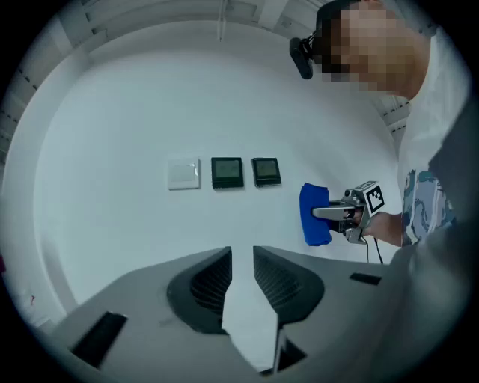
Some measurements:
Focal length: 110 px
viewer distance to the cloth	235 millimeters.
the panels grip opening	88 millimeters.
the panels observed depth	315 millimeters.
